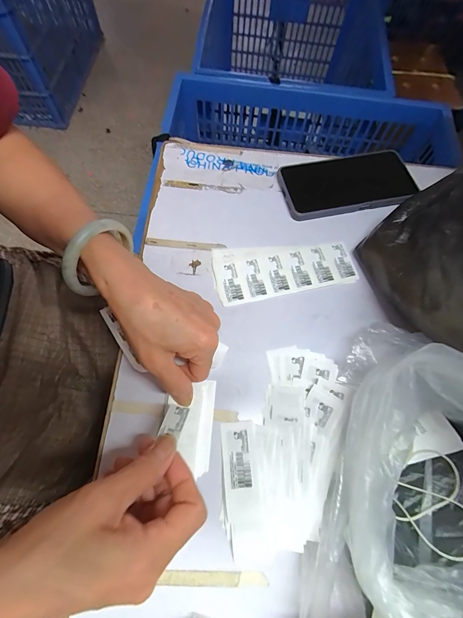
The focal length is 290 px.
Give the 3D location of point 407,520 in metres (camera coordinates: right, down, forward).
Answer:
(0.133, 0.159, 0.216)

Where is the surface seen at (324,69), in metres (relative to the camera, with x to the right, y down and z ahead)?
(0.464, -1.188, 1.425)

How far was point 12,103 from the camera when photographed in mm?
240

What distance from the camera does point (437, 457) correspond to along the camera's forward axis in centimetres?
23.8

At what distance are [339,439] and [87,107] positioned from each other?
1.90 m

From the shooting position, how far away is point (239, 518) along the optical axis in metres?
0.23

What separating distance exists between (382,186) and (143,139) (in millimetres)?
1332

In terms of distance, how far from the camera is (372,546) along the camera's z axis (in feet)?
0.60

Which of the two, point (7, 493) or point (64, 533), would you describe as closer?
point (64, 533)

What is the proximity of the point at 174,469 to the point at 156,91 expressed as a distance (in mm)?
1777

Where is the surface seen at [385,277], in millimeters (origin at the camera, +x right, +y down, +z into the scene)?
(153, -32, 285)

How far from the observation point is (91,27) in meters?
1.50

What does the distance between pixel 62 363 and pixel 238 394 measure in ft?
0.62

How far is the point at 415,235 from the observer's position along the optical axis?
0.880 ft

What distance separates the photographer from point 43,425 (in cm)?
28.5

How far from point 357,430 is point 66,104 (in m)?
1.75

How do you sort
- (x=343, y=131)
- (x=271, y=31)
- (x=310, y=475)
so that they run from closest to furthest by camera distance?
(x=310, y=475), (x=343, y=131), (x=271, y=31)

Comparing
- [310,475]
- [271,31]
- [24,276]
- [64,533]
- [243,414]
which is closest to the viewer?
[64,533]

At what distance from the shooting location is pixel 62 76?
1.27 meters

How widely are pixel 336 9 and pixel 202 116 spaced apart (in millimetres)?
978

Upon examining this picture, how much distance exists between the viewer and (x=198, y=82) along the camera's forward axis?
860 mm

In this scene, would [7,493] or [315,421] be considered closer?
[315,421]
